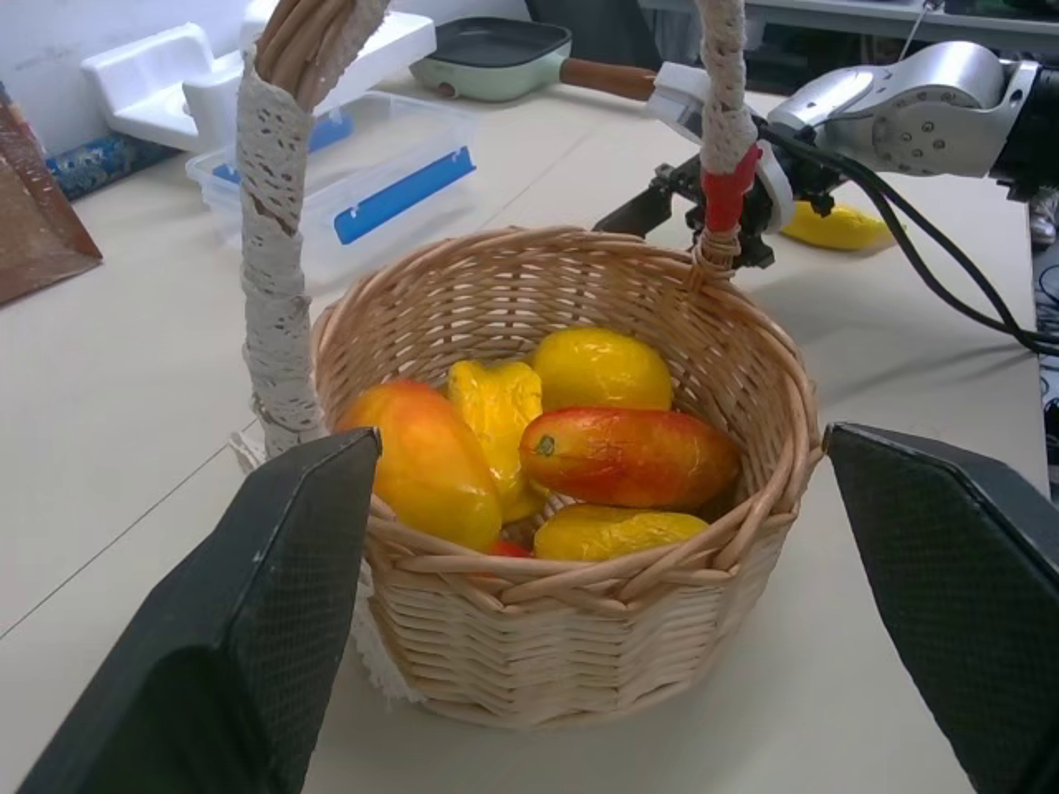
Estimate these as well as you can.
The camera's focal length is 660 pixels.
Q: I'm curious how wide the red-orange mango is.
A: about 3.9 cm
